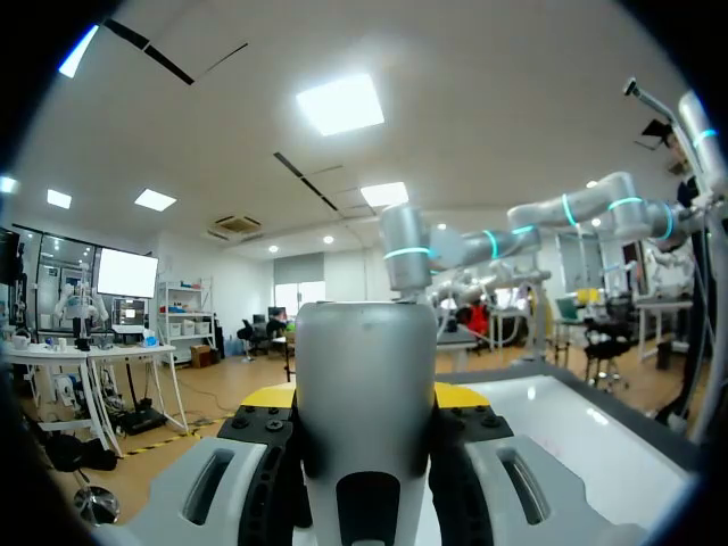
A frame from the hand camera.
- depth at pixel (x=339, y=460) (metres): 0.07
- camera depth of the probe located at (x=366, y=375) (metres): 0.07
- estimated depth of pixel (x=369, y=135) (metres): 2.09
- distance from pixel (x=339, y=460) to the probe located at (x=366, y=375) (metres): 0.03
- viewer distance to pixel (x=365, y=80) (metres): 1.31
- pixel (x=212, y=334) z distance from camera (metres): 3.90
